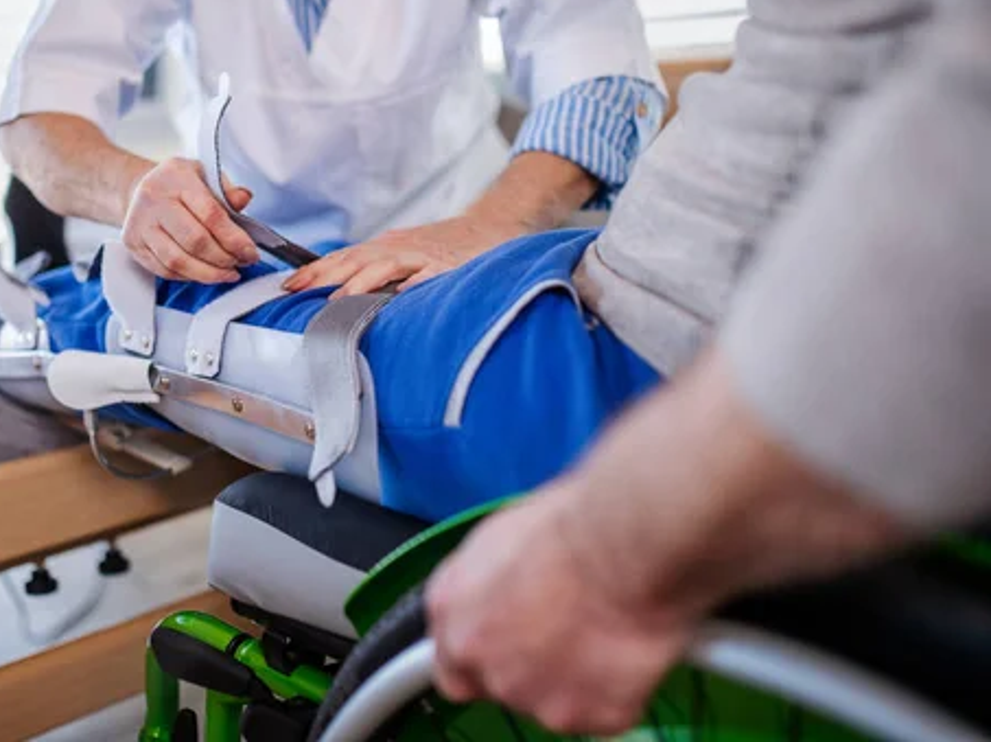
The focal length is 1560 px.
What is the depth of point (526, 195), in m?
1.856
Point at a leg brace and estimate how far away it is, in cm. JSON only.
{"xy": [189, 368], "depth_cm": 150.5}
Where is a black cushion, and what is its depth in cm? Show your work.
Location: (320, 524)
Edges: (226, 489), (403, 541)
Span in pixels = √((403 − 226)² + (541 − 489)²) = 184 px
Real span ≈ 15.8 cm
Distance from the camera = focal length × real span ÷ span in pixels = 1560 × 15.8 ÷ 184 = 134.0 cm
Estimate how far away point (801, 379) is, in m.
0.838
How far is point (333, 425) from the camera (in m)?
1.294
